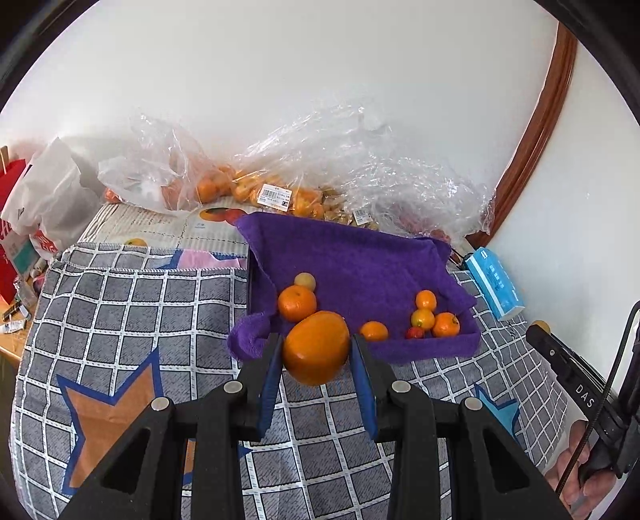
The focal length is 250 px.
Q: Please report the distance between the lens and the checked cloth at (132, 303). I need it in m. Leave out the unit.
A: 0.217
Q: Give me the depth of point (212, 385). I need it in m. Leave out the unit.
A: 0.191
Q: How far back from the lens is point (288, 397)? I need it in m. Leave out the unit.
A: 0.210
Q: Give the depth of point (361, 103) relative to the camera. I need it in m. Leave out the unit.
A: 0.308
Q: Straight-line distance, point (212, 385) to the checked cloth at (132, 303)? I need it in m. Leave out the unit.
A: 0.133
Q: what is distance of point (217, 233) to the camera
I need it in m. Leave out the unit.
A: 0.332
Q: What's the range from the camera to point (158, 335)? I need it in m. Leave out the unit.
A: 0.207
